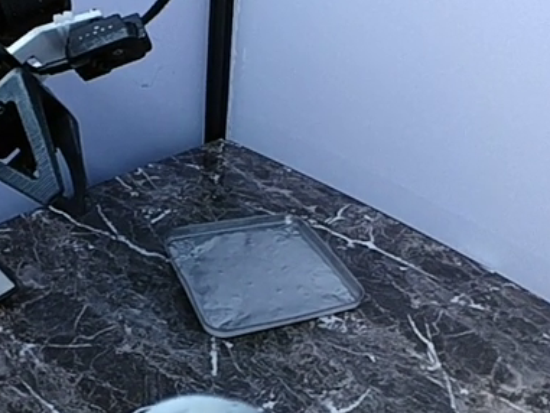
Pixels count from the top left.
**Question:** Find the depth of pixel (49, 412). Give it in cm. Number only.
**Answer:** 35.6

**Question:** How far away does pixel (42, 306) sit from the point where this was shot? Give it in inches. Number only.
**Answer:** 18.2

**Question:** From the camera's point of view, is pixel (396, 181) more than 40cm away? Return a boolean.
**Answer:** true

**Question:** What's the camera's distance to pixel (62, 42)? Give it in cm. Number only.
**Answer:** 28.9

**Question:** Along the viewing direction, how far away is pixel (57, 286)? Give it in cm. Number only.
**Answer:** 49.1

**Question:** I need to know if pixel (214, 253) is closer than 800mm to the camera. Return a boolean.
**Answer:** true

